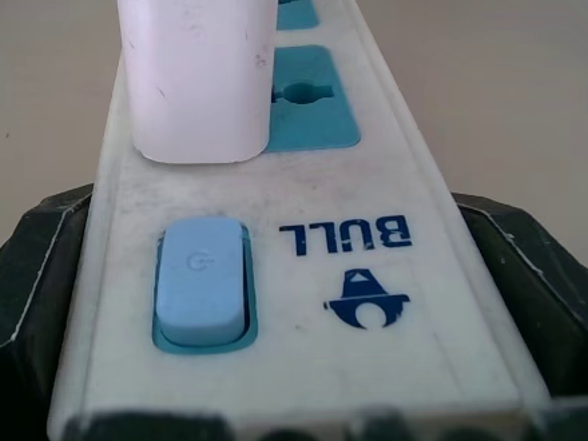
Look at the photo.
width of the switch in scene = 1.1 cm
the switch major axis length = 1.7 cm
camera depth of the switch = 6.7 cm
